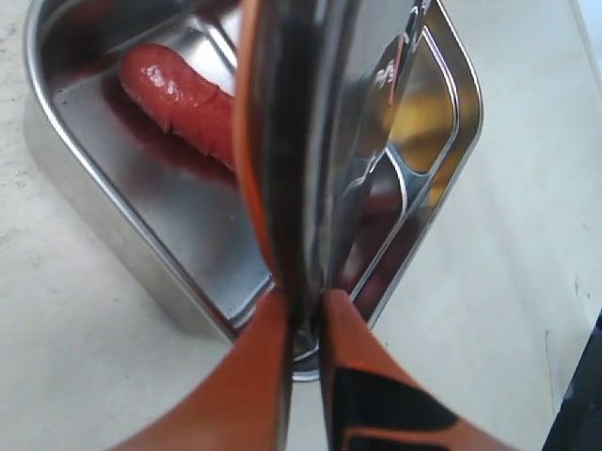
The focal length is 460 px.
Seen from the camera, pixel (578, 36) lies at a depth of 67.5 cm.
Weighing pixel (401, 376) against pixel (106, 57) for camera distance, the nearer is pixel (401, 376).
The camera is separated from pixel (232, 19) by 22.5 cm.
